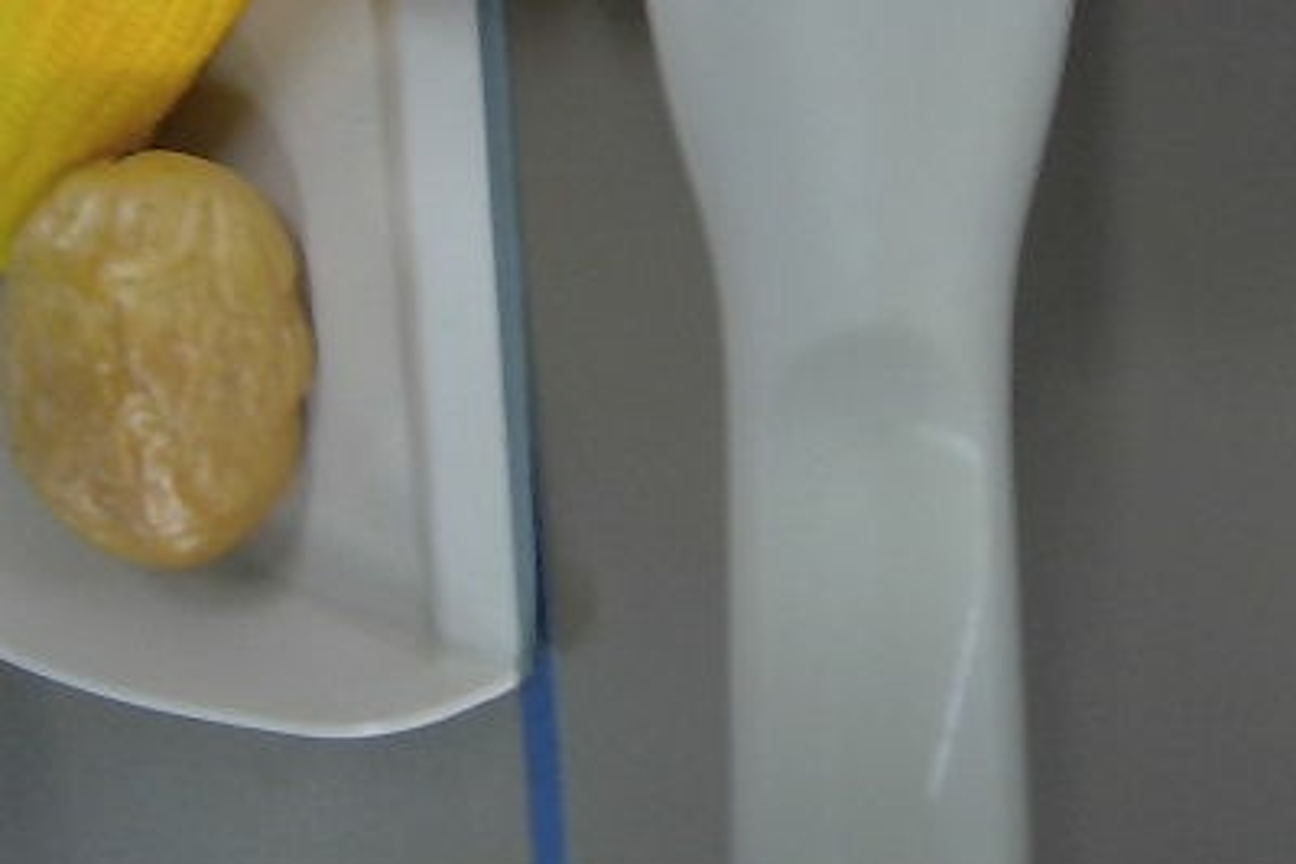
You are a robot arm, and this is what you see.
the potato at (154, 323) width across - 6.5 cm
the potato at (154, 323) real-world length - 9.2 cm
